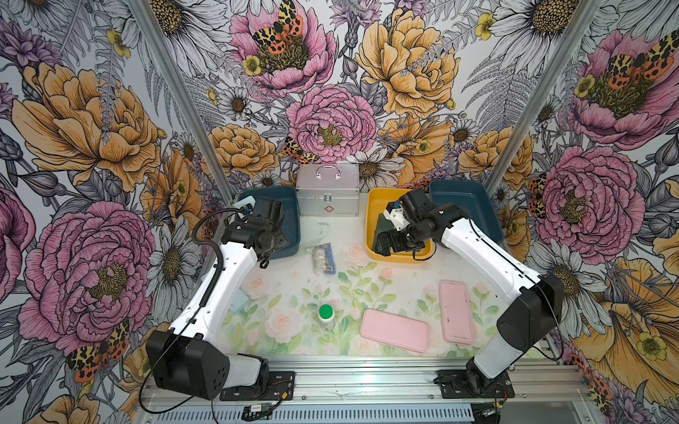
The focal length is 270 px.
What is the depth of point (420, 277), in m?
0.99
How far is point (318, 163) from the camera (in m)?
1.15
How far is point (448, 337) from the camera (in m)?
0.82
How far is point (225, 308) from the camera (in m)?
0.46
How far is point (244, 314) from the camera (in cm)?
88.7
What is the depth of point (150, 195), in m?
0.77
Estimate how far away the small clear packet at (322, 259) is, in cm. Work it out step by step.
Endpoints: (317, 244), (326, 274)
Real size ~ 12.2 cm
Size in the image = sqrt((326 - 317)**2 + (274 - 244)**2) = 31 px
Distance = focal length * real size / size in the image = 270 * 12.2 / 31 = 106.3 cm
